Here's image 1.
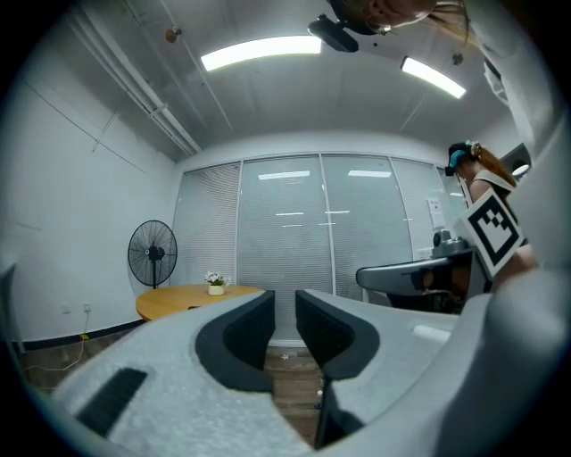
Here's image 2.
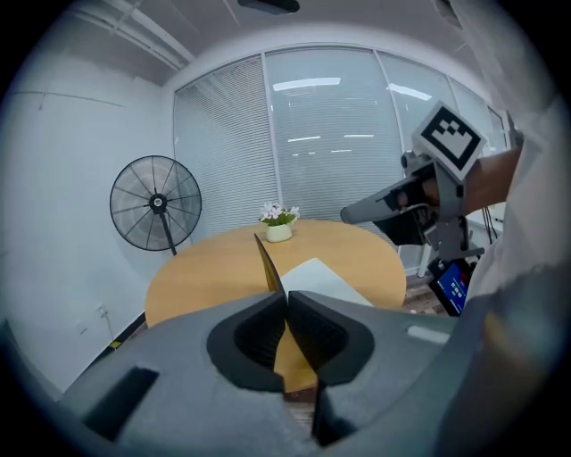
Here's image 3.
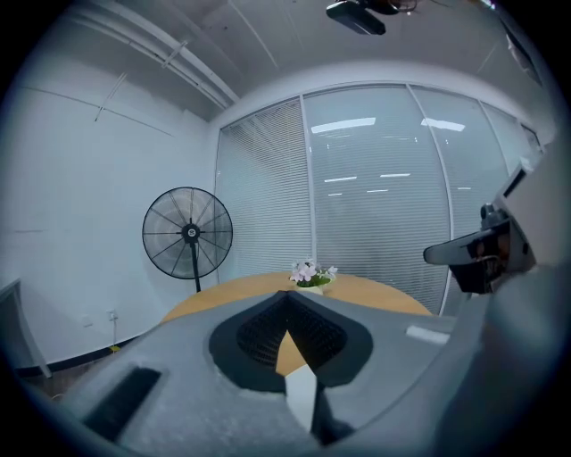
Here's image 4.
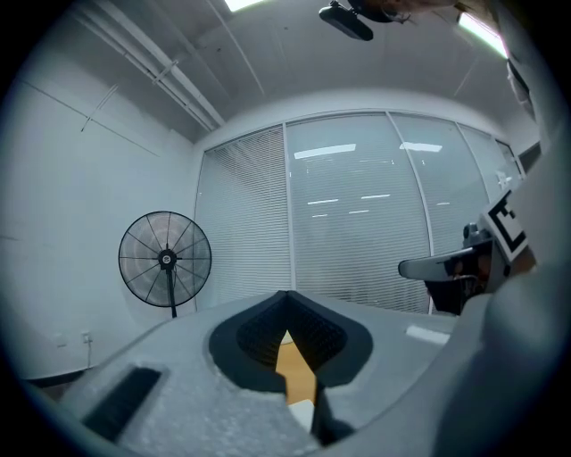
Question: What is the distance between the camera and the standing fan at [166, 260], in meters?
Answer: 0.87

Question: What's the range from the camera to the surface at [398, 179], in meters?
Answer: 0.88

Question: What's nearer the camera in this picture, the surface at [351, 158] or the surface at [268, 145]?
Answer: surface at [351, 158]

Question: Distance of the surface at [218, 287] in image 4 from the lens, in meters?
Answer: 1.14

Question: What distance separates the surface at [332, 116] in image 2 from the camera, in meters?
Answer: 0.88

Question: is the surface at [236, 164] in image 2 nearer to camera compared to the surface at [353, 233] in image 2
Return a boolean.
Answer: False

